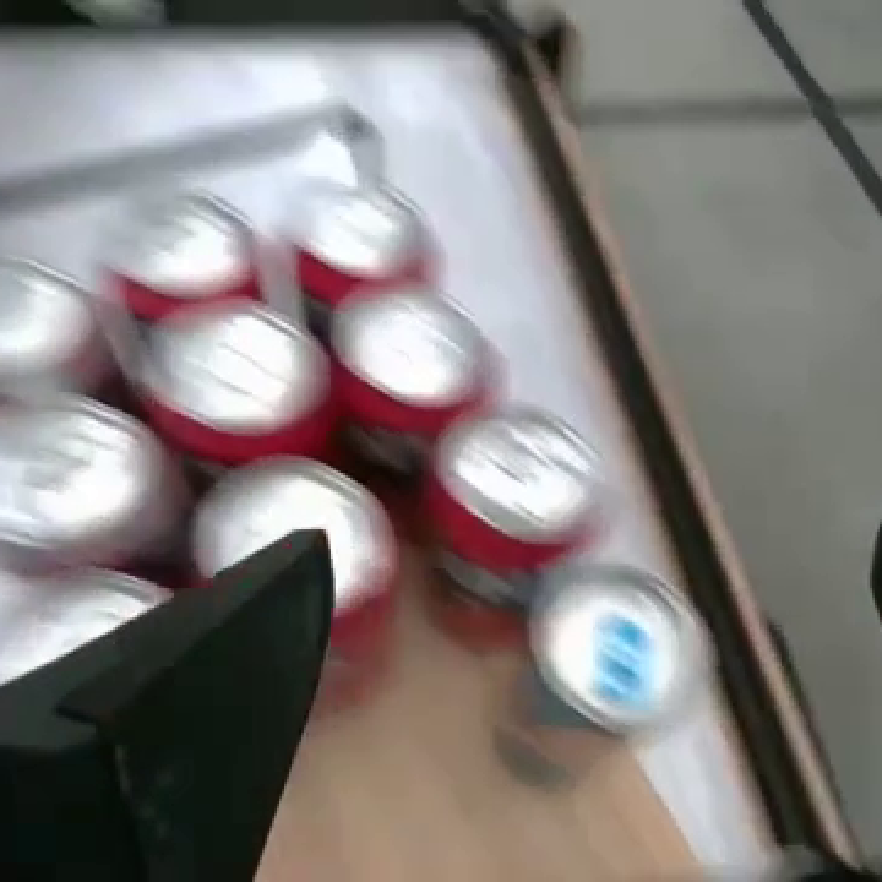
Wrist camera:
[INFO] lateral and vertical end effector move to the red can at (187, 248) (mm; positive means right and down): (-146, -17)
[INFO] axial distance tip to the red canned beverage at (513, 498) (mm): 159
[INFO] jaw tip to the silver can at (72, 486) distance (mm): 218
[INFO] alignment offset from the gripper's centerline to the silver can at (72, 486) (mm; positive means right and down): (-159, 48)
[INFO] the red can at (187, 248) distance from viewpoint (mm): 316
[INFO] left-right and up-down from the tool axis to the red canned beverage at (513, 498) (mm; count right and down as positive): (-15, 61)
